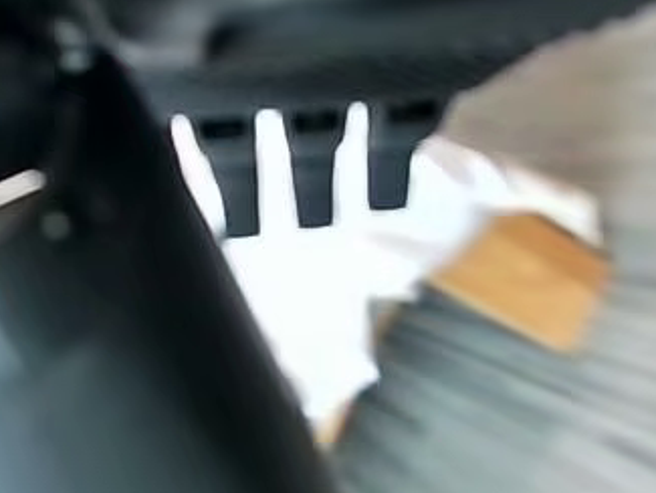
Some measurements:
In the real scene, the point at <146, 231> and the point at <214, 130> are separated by 0.078 metres, point to point.
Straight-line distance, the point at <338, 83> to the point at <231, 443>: 0.050 metres.
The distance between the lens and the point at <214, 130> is 0.135 metres.
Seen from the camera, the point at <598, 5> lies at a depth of 0.064 metres.
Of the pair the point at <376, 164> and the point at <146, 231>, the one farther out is the point at <376, 164>.
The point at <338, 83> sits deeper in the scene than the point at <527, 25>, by 0.024 metres.
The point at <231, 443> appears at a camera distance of 0.068 metres.
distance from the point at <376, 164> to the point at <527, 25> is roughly 0.092 metres
